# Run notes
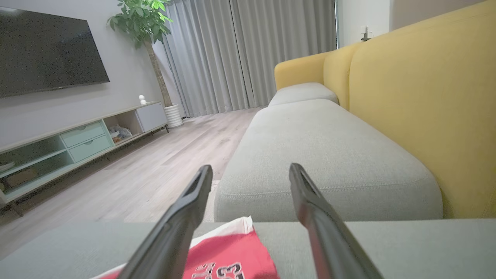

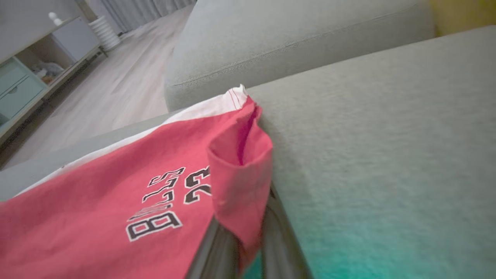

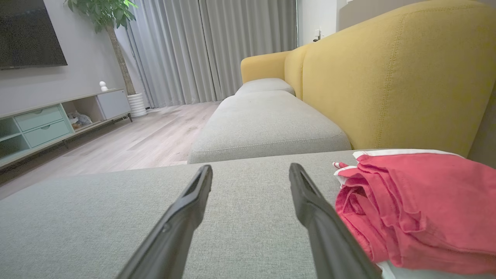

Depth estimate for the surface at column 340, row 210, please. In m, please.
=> 0.23 meters
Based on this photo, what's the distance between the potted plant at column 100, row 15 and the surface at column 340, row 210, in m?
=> 3.62 meters
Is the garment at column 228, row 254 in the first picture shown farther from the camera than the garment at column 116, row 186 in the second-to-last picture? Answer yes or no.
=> Yes
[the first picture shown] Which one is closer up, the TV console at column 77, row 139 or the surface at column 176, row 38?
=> The TV console at column 77, row 139
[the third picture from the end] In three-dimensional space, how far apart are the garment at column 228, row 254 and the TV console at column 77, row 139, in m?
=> 2.14 meters
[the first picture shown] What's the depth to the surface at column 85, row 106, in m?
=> 2.11 meters
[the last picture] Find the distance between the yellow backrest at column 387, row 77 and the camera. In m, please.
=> 0.48 meters
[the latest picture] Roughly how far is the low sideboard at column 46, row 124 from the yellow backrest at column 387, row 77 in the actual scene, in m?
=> 2.52 meters
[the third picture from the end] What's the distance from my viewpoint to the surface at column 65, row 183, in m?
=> 1.79 meters
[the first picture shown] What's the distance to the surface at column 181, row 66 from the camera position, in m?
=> 3.49 meters
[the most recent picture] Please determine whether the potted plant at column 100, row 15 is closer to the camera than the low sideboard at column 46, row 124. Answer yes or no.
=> No
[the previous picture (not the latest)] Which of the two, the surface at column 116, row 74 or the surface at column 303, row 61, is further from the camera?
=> The surface at column 116, row 74
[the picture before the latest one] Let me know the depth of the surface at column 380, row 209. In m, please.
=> 0.09 meters
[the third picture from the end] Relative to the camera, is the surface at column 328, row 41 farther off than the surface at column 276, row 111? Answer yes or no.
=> Yes
